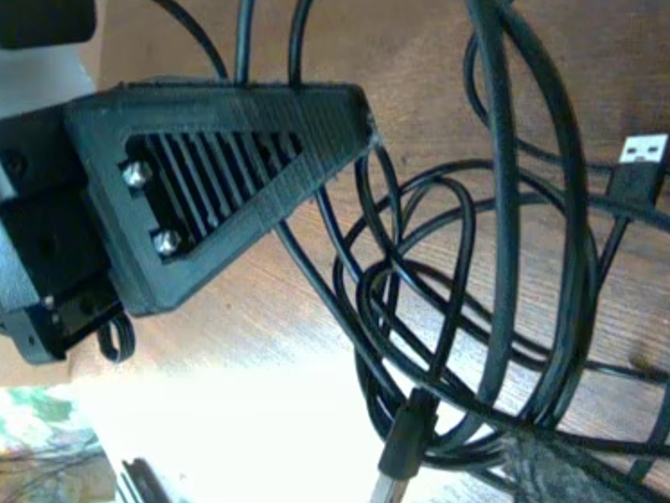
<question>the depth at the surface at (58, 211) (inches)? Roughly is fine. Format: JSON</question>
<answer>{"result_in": 6}</answer>
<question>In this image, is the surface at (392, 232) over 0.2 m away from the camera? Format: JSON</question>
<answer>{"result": true}</answer>
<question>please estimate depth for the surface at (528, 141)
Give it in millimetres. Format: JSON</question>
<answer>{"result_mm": 249}</answer>
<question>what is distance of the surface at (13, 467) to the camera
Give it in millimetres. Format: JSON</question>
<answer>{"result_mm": 2208}</answer>
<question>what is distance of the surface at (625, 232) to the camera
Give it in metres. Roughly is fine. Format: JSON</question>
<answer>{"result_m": 0.22}</answer>
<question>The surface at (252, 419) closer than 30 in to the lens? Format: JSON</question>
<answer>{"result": true}</answer>
